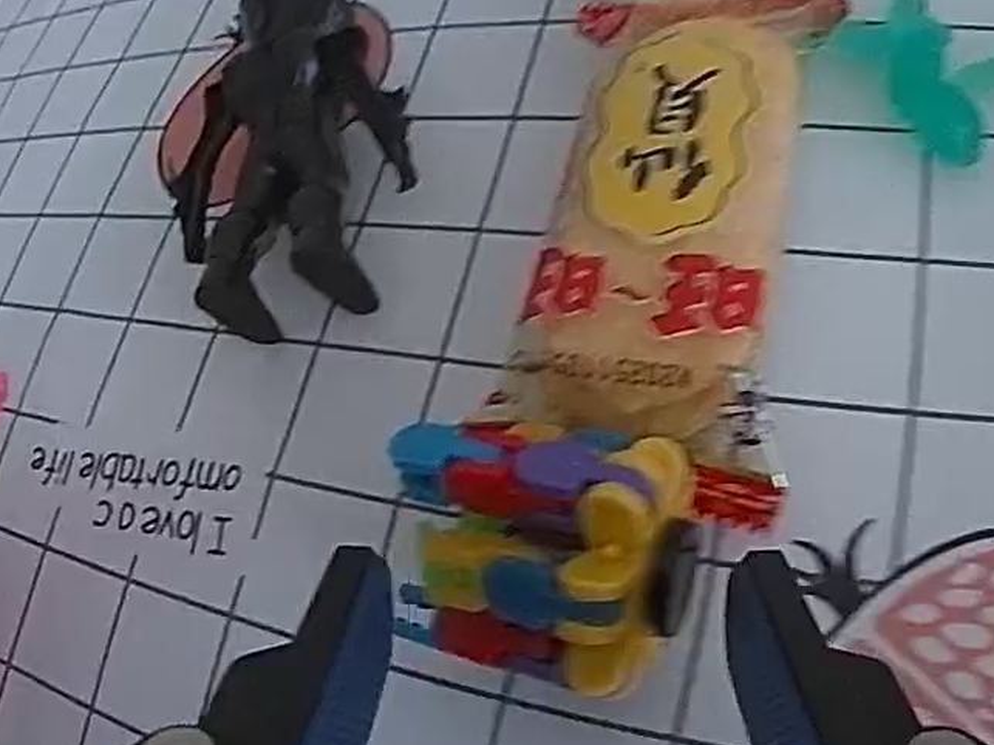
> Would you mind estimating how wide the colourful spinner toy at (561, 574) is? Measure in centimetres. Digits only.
4.0
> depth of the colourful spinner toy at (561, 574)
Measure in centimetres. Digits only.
12.8
